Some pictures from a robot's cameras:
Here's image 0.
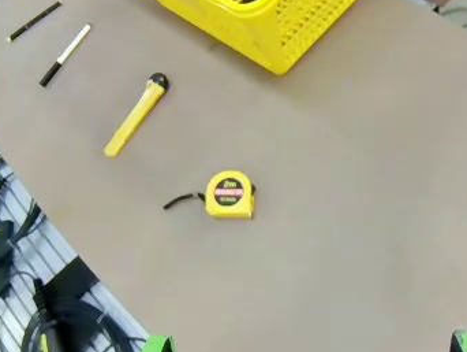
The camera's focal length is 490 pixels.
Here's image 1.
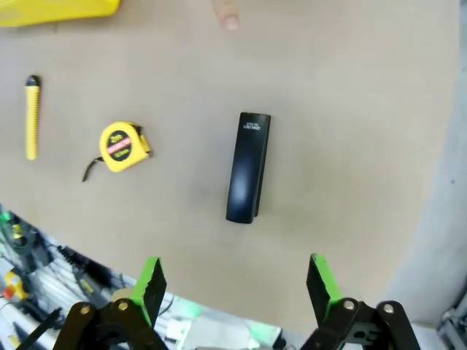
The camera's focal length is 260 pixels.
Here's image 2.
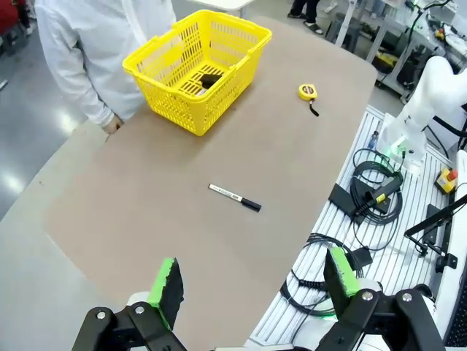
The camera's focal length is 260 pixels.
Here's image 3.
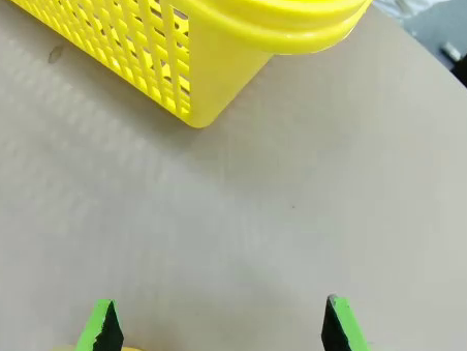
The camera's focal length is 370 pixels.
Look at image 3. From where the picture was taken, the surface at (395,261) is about 10.8 in away.
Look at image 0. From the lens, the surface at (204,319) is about 23.2 in away.
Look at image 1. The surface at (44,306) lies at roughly 25.5 in from the camera.
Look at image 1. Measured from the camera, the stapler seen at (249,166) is 10.2 in away.
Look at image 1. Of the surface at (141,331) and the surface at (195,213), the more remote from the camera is the surface at (195,213).
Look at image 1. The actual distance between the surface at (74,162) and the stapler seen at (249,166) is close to 10.5 in.
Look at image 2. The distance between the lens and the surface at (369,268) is 27.8 in.
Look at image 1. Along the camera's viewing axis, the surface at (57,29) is 12.1 in out.
